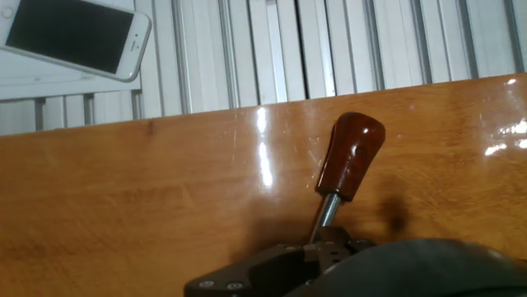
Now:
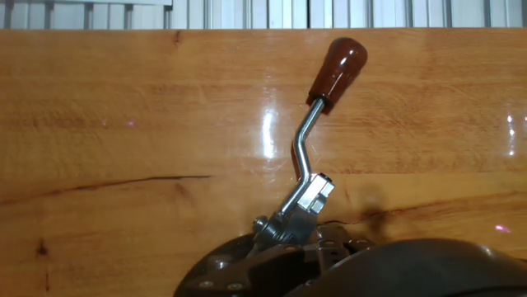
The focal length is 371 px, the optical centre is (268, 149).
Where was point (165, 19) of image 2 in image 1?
[134, 105]
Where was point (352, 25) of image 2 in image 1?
[358, 89]
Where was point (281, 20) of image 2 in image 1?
[273, 92]
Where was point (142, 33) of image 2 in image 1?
[106, 128]
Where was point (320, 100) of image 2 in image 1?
[335, 195]
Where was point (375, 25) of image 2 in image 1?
[387, 85]
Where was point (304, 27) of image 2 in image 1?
[302, 98]
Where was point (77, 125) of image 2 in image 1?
[36, 254]
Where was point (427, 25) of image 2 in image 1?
[449, 78]
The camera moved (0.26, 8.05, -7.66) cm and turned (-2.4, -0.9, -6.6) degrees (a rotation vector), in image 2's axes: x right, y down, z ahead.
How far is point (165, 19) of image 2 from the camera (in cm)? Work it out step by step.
In image 1: (134, 105)
Lens distortion: small
With the camera's turn undone = (134, 105) rotated by (2.4, 0.9, 6.6) degrees = (146, 75)
Parallax in y = 75 − 19 = 56 px
Pixels from centre = 75 − 149 = -74 px
Depth = (focal length × move down − pixels from centre × move ahead) / parallax = (371 × 8.05 − (-74) × (-7.66)) / 56 = (2986.55 − 566.84) / 56 = 2419.71 / 56 = 43.2 cm
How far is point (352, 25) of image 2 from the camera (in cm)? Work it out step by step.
In image 1: (358, 89)
Lens distortion: small
With the camera's turn undone = (358, 89) rotated by (2.4, 0.9, 6.6) degrees = (372, 84)
Parallax in y = 84 − 25 = 59 px
Pixels from centre = 84 − 149 = -65 px
Depth = (focal length × move down − pixels from centre × move ahead) / parallax = (371 × 8.05 − (-65) × (-7.66)) / 59 = (2986.55 − 497.9) / 59 = 2488.65 / 59 = 42.2 cm
